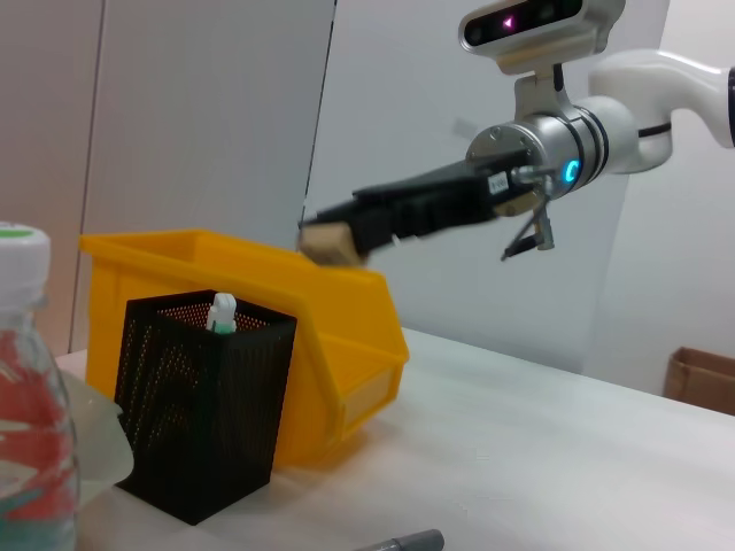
**Question:** Judging by the image, how wide do you think the holder at pixel (201, 402) is (cm)?
**Answer:** Approximately 9.7 centimeters.

**Question:** What's the overall length of the holder at pixel (201, 402) (cm)?
**Answer:** Approximately 14.2 centimeters.

**Question:** camera to the white glue cap at pixel (221, 313) distance pls
(in cm)
**Answer:** Approximately 36.4 centimeters.

